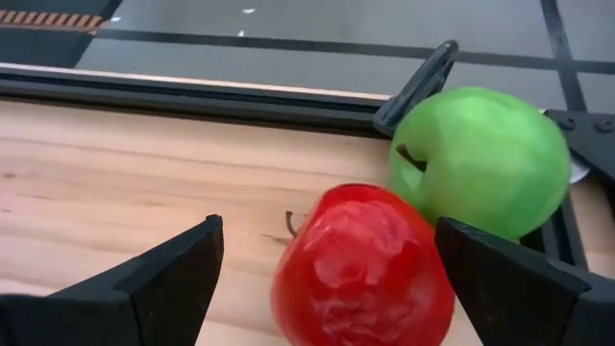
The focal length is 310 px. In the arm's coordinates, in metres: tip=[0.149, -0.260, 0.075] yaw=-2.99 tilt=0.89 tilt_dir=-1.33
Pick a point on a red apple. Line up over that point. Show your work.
Red apple: pixel (360, 264)
Where the gripper would land: (335, 229)
Error right in the picture ≈ 0.008 m
Error up in the picture ≈ -0.012 m
Picture right, in the arm's axes = (cos(yaw), sin(yaw)) = (cos(-2.99), sin(-2.99)) = (-0.989, -0.151)
Picture up, in the arm's axes = (-sin(yaw), cos(yaw)) = (0.151, -0.989)
Move = error right × picture right + error up × picture up = 0.008 × (-0.989, -0.151) + (-0.012) × (0.151, -0.989) = (-0.010, 0.011) m
Target = tip + move = (0.149, -0.260) + (-0.010, 0.011) = (0.139, -0.249) m
Length of the move = √((-0.010)² + 0.011²) = 0.015 m
Lined up before the move (within 0.02 m)? 0.015 < 0.02, so yes
